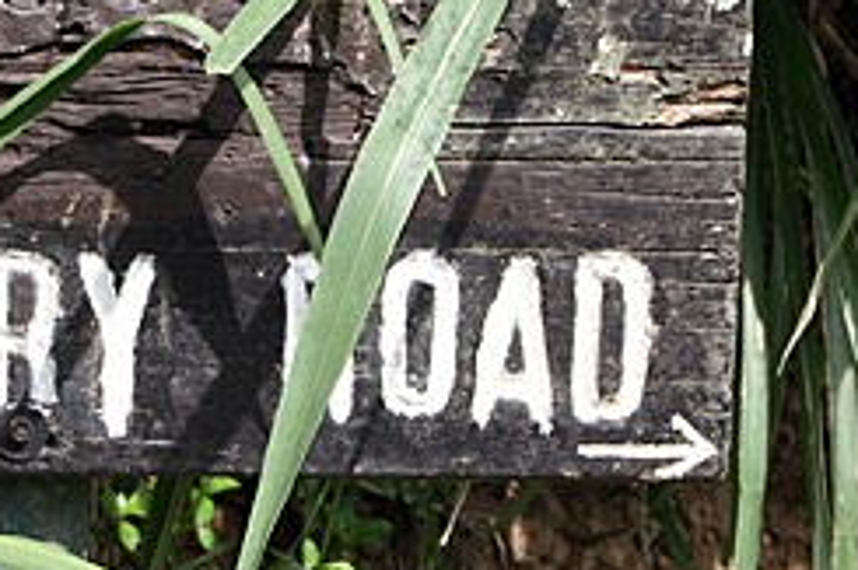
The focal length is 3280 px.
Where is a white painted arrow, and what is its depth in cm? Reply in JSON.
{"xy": [663, 452], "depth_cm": 181.0}
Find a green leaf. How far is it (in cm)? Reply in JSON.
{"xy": [432, 110], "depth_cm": 169.7}
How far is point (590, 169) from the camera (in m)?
1.803
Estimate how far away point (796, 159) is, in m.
2.339
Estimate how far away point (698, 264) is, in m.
1.810
